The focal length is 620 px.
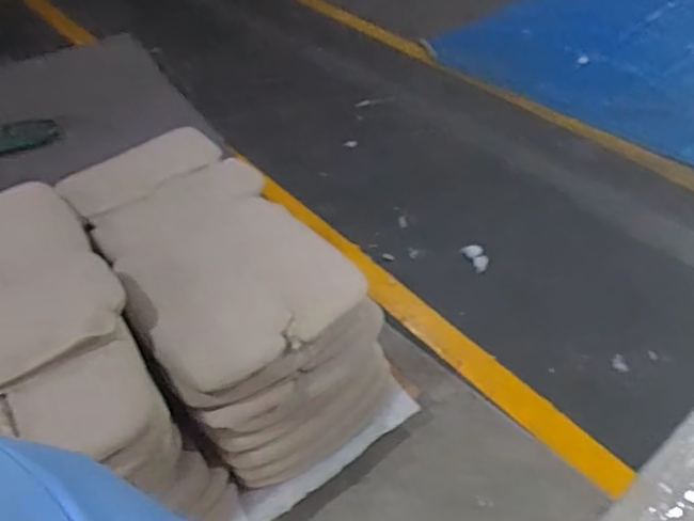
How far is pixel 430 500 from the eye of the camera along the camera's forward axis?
4.989 ft

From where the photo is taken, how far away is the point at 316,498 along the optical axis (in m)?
1.46

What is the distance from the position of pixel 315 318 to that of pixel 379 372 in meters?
0.34

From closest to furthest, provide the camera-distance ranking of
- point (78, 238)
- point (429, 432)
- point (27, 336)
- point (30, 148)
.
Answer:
1. point (27, 336)
2. point (78, 238)
3. point (429, 432)
4. point (30, 148)

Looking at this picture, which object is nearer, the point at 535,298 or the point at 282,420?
the point at 282,420

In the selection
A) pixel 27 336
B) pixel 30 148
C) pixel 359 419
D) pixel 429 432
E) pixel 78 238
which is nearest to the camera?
pixel 27 336

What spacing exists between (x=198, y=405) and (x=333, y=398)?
33.6 centimetres

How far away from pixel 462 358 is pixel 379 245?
0.53 metres

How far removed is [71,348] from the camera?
1150 mm

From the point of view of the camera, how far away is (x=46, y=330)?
118.5cm

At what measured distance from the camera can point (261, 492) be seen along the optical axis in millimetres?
1387

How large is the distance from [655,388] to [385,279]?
85.4cm

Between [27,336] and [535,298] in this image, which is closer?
[27,336]

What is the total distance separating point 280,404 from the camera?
1.27 metres

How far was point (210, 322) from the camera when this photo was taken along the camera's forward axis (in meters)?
1.37

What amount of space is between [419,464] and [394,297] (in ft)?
1.95

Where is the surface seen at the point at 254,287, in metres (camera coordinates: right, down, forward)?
(-0.213, 0.063, 1.420)

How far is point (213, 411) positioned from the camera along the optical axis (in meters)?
1.20

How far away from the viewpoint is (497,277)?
2.10 meters

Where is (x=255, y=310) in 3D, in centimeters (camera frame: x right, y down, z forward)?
(-20.2, 11.0, 135.9)

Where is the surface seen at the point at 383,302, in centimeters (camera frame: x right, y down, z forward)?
(11.9, 13.6, 198.8)

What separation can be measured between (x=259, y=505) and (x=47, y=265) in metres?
0.69

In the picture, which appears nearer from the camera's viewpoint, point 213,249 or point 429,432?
point 213,249
